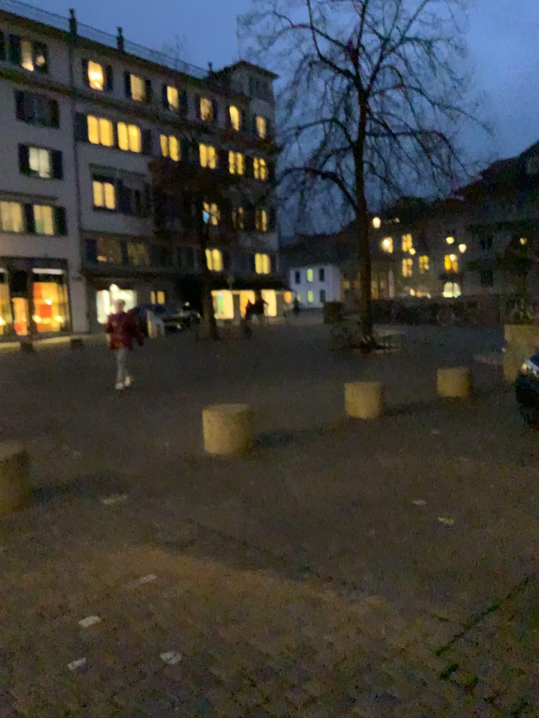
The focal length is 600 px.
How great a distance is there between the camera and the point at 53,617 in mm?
2725

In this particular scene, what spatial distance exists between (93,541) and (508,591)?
2331mm

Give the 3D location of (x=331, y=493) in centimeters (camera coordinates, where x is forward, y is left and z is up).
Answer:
(457, -48, -108)

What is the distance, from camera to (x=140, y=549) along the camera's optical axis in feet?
11.5

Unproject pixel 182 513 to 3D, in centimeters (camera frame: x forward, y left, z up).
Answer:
(416, 59, -112)

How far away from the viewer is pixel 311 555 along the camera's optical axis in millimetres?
3412

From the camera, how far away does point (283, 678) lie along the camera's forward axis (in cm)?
222

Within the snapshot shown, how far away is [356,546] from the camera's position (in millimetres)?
3525

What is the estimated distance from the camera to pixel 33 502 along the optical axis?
4375 millimetres

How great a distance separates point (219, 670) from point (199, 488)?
2.49m

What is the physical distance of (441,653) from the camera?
239cm

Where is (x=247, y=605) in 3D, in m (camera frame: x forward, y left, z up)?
(2.79, 0.10, -1.18)

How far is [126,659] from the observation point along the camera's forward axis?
2357mm

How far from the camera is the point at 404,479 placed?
16.0ft
